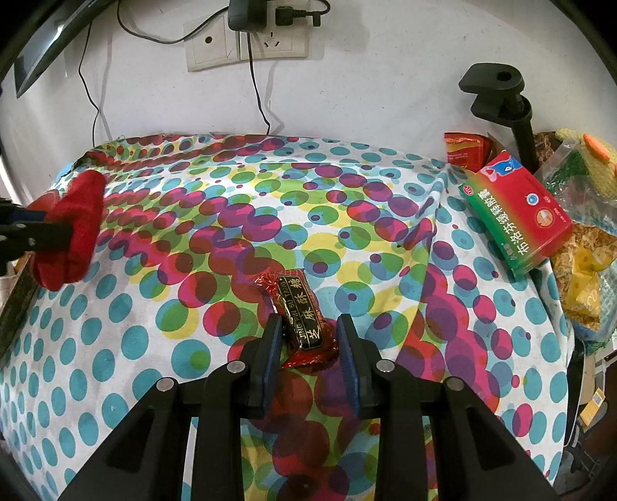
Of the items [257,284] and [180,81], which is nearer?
[257,284]

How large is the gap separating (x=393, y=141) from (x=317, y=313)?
0.751ft

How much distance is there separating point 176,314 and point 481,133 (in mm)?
337

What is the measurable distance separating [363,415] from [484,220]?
19.1 cm

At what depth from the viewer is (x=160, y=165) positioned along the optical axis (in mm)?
265

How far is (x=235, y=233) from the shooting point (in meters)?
0.17

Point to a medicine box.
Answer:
[517, 212]

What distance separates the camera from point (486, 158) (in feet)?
0.65

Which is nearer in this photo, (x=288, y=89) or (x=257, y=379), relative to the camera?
(x=257, y=379)

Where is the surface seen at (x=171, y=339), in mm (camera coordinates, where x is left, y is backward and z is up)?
(82, -120, -46)

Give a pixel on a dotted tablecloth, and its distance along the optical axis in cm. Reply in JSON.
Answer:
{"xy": [162, 293], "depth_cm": 14.0}

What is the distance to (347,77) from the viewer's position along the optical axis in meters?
0.20

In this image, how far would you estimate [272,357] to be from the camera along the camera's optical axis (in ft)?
0.27

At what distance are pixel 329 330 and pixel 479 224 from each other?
0.567 feet

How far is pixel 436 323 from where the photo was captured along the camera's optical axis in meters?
0.12

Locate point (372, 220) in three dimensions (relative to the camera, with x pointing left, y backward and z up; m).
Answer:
(-0.050, -0.178, 0.032)

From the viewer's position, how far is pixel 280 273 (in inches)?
5.30

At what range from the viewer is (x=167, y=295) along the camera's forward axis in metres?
0.14

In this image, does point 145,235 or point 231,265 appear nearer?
point 231,265
